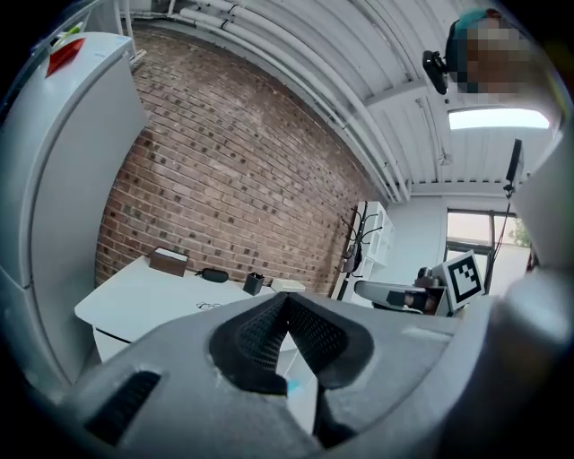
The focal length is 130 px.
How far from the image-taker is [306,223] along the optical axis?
49.25 inches

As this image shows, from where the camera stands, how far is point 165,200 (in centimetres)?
64.2

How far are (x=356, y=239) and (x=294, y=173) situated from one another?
846 millimetres

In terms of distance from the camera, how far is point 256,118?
891mm

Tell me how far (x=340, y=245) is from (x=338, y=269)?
0.317 metres

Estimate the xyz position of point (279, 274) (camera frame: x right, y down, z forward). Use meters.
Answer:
(-0.068, 0.419, 1.129)

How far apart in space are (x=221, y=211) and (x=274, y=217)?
1.336 feet

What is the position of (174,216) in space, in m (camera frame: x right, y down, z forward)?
(-0.680, -0.059, 0.680)

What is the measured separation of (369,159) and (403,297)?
2032mm

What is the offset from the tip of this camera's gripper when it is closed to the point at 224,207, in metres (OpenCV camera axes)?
(-0.423, -0.178, 0.740)

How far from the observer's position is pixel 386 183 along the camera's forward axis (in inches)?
77.55

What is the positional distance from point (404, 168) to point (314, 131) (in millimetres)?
1915

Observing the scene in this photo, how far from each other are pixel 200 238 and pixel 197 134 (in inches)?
27.22

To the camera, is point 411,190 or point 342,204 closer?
point 342,204

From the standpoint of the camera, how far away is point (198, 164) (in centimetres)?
72.6

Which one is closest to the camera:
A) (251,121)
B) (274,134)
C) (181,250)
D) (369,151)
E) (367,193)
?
(181,250)

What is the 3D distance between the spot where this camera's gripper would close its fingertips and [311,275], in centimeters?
135.0

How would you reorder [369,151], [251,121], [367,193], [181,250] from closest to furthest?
[181,250]
[251,121]
[369,151]
[367,193]

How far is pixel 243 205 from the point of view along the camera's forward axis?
91.9 cm

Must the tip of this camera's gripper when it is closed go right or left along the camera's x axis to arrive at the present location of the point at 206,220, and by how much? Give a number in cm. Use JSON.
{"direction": "left", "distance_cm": 52.2}

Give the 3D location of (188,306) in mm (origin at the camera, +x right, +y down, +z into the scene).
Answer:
(-410, 334, 444)

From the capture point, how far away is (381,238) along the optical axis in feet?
5.129

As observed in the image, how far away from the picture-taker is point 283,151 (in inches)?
41.55

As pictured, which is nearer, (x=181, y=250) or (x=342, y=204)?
(x=181, y=250)

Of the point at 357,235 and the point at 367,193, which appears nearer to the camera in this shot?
the point at 357,235

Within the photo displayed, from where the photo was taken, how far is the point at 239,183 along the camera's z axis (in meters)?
0.890

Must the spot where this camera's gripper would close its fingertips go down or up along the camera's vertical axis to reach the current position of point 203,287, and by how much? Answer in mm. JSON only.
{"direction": "down", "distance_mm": 283}
